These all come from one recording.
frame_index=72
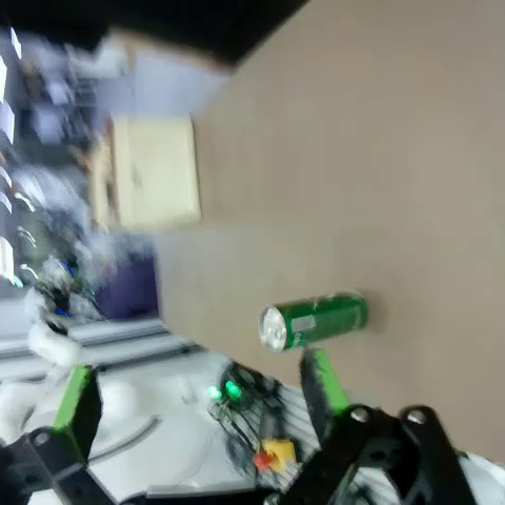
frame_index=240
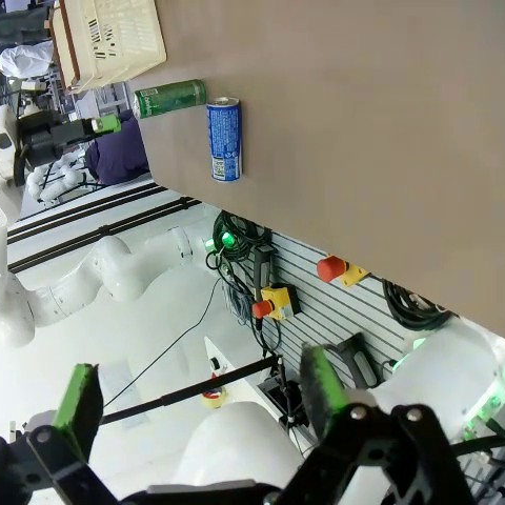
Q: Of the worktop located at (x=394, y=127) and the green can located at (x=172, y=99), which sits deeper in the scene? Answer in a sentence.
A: In this photo, of the worktop located at (x=394, y=127) and the green can located at (x=172, y=99), the more distant one is the green can.
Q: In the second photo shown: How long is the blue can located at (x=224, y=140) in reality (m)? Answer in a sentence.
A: The physical length of the blue can located at (x=224, y=140) comes to roughly 0.140 metres.
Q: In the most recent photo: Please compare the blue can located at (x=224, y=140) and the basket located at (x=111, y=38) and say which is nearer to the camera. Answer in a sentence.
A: When the blue can located at (x=224, y=140) and the basket located at (x=111, y=38) are compared by distance to the camera, the closer is the blue can.
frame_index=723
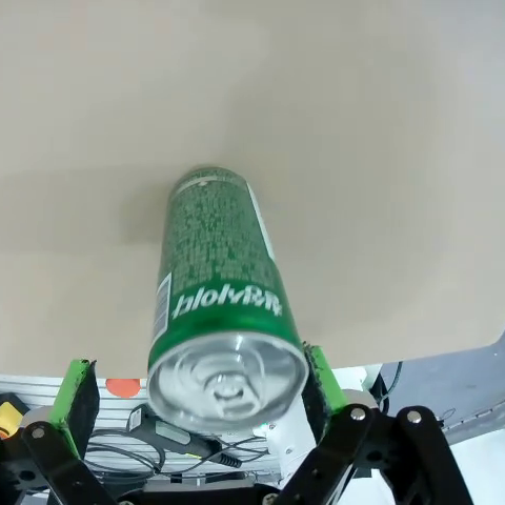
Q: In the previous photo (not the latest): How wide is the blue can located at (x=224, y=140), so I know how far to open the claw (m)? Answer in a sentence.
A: The true width of the blue can located at (x=224, y=140) is 0.051 metres.
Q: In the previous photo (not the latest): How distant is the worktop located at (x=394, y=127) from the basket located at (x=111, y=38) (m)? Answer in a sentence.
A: The actual distance between the basket located at (x=111, y=38) and the worktop located at (x=394, y=127) is close to 0.627 metres.
